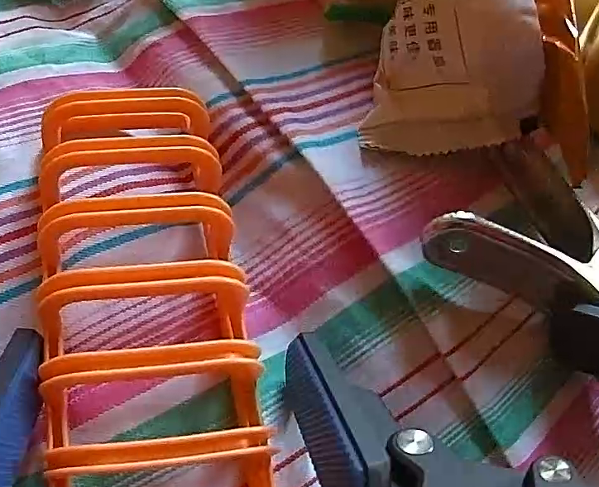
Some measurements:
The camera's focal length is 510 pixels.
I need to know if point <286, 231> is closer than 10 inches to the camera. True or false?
True.
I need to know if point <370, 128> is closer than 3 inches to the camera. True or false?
False.
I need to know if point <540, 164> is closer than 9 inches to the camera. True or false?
True.
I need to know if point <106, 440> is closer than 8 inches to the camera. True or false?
True.
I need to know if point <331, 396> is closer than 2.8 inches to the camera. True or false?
False.
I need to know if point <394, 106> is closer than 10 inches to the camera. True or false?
True.
